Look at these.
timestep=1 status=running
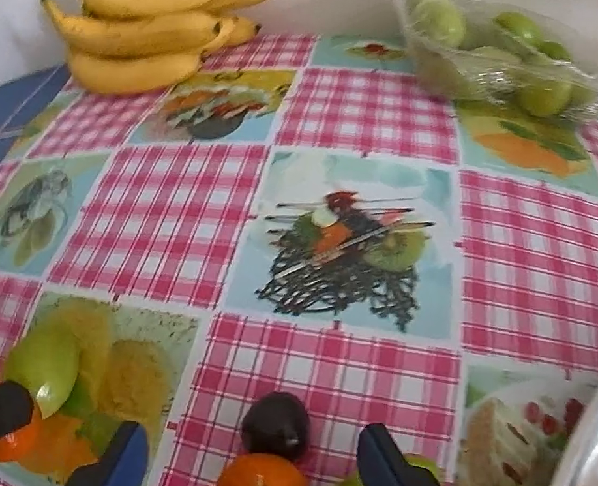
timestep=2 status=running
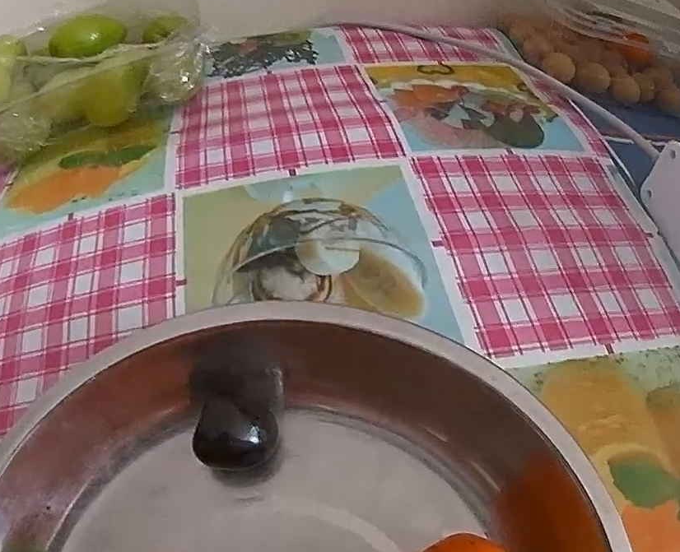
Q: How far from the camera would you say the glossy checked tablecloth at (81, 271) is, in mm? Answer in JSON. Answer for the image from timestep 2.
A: {"result_mm": 228}
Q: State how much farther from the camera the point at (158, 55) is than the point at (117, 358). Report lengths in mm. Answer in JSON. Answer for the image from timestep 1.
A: {"result_mm": 144}
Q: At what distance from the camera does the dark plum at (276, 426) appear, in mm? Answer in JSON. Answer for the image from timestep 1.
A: {"result_mm": 139}
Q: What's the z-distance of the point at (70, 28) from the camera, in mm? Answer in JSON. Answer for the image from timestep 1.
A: {"result_mm": 308}
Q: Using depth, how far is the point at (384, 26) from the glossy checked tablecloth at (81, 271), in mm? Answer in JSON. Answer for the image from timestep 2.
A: {"result_mm": 298}
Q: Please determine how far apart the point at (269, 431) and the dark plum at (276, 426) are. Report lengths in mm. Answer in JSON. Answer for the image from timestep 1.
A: {"result_mm": 3}
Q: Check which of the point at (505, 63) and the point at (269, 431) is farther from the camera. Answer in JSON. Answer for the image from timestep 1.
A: {"result": "point at (505, 63)"}
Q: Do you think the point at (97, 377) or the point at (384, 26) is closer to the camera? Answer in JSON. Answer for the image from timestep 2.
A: {"result": "point at (97, 377)"}
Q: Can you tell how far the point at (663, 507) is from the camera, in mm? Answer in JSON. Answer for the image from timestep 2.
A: {"result_mm": 155}
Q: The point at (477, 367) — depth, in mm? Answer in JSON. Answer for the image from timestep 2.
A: {"result_mm": 157}
